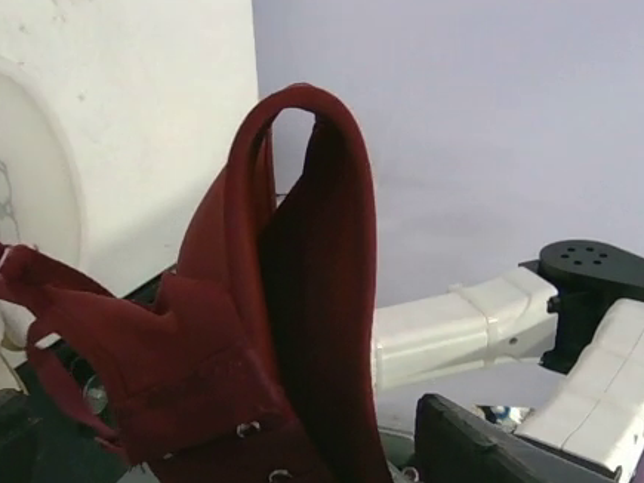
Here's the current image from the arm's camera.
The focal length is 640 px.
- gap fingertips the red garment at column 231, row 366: 2 cm
